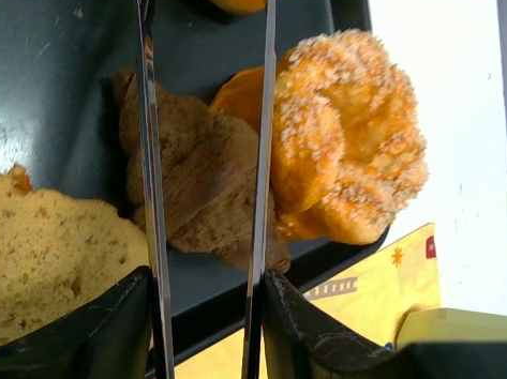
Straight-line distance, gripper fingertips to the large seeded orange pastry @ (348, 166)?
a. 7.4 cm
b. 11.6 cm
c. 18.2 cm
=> b.
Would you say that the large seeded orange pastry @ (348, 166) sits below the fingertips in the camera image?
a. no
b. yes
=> a.
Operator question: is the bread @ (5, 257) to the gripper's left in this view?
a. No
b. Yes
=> b.
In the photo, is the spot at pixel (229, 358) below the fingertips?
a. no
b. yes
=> b.
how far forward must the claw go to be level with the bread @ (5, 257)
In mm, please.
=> 12 mm
